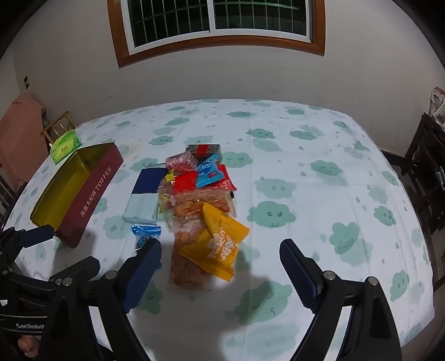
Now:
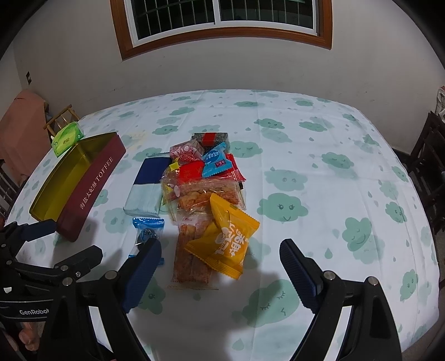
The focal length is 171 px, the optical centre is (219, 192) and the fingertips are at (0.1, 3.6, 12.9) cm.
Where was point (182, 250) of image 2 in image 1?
[177, 254]
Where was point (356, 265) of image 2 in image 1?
[344, 267]
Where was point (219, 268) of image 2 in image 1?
[212, 271]
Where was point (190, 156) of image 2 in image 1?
[185, 167]
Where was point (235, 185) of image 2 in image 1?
[226, 195]
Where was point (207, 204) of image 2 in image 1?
[200, 213]
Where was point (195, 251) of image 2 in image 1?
[189, 255]
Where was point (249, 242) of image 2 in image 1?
[239, 246]
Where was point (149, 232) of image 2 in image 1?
[147, 238]
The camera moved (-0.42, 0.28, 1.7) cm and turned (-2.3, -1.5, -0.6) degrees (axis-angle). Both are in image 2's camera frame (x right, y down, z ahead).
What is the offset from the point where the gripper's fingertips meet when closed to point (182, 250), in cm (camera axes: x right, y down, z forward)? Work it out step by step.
Same point in image 1: (177, 254)
Lens distortion: small
With the camera's turn undone = (177, 254) rotated by (2.3, 1.5, 0.6) degrees = (182, 246)
Shift in y = 246 − 250 = -4 px, too small to triangulate
Estimated depth ≈ 17.5 cm
Right of the camera ≈ -4.0 cm
Down from the camera ≈ 6.3 cm
Offset = (right, down, depth) − fingertips = (-4.0, 6.3, 17.5) − (0.1, 3.6, 12.9) = (-4.1, 2.7, 4.6) cm
Between the fingers? no
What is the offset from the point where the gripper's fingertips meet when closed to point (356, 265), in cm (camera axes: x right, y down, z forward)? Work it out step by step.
Same point in image 1: (344, 267)
Lens distortion: too large to triangulate
Estimated depth ≈ 14.8 cm
Right of the camera ≈ 17.2 cm
Down from the camera ≈ 9.2 cm
Offset = (right, down, depth) − fingertips = (17.2, 9.2, 14.8) − (0.1, 3.6, 12.9) = (17.1, 5.6, 1.9) cm
Between the fingers? no
